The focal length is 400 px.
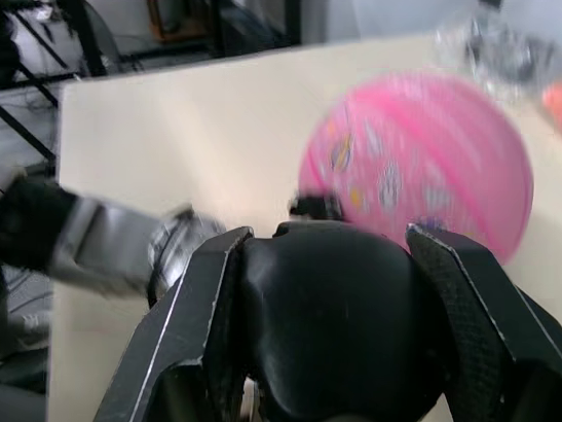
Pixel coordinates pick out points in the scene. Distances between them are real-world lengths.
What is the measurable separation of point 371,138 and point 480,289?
0.200 m

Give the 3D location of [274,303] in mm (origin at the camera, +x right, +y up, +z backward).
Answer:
(-1, -16, -70)

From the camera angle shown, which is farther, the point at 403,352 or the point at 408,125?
the point at 408,125

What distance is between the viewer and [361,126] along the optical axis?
26.2 centimetres

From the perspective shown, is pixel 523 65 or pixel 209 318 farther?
pixel 523 65

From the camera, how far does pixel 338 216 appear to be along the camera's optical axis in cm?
25.0

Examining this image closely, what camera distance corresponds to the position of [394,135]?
0.248 metres

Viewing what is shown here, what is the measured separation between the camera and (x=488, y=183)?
0.241 m

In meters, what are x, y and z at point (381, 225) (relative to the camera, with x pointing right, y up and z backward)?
(0.062, -0.009, -0.247)

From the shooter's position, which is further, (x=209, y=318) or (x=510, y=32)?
(x=510, y=32)

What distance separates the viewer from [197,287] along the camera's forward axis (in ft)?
0.229

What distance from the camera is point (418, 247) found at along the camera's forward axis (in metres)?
0.089

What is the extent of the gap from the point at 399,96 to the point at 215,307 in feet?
0.767

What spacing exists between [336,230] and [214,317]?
0.034m

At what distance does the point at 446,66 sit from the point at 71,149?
60.1cm

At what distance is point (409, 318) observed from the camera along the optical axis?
71mm

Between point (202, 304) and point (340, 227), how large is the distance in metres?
0.036

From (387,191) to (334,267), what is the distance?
178 mm

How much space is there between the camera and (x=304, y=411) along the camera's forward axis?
0.201ft

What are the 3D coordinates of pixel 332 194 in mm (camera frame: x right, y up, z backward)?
(33, 11, -259)

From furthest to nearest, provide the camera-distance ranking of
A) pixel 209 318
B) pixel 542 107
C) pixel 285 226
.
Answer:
pixel 542 107
pixel 285 226
pixel 209 318

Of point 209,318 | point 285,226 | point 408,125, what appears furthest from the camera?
point 408,125

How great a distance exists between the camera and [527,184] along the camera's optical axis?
25.9 cm
